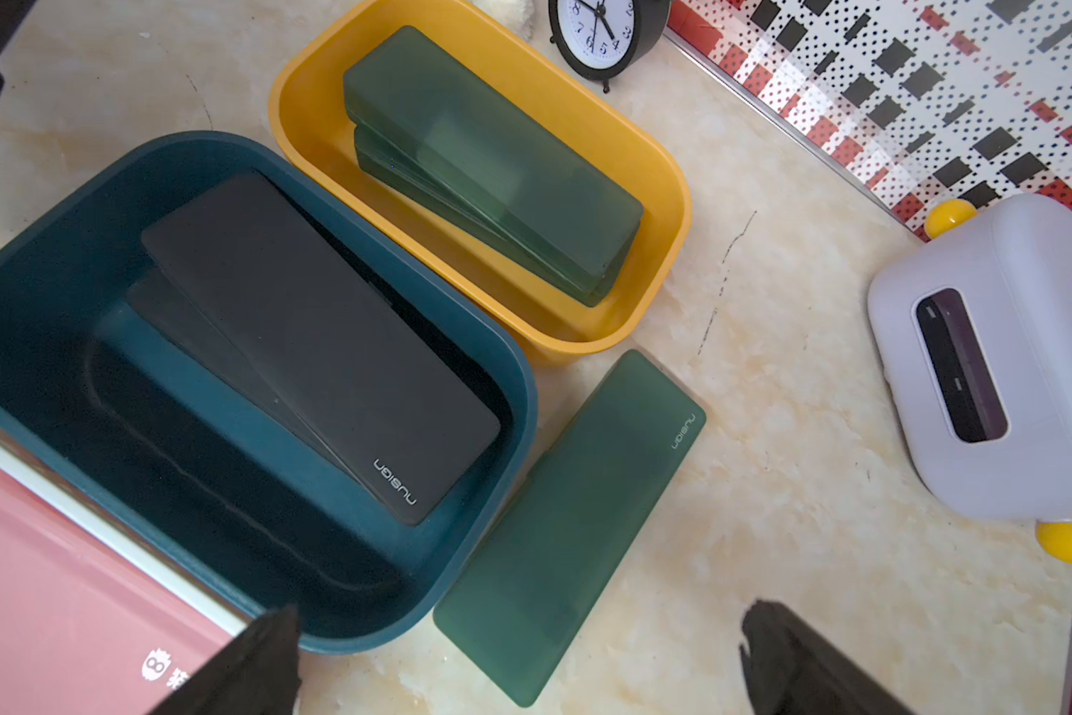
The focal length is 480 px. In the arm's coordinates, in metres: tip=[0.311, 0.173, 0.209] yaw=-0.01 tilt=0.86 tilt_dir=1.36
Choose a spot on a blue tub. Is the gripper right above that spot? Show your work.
Blue tub: at (17, 309)
Where the gripper would land: (445, 603)
Error right in the image: about -0.215 m
Error up in the image: about 0.122 m
Image right, in the arm's axes = (cos(yaw), sin(yaw)) = (cos(-0.01), sin(-0.01)) = (1.000, -0.010)
Image up, in the arm's axes = (-sin(yaw), cos(yaw)) = (0.010, 1.000)
Move = error right * image right + error up * image up = -0.215 * (1.000, -0.010) + 0.122 * (0.010, 1.000) = (-0.214, 0.124) m
Target = tip + move = (0.311, 0.173) + (-0.214, 0.124) = (0.097, 0.297) m
Distance to move = sqrt((-0.214)^2 + 0.124^2) = 0.247 m
Lined up (within 0.02 m)? 0.247 >= 0.02, so no
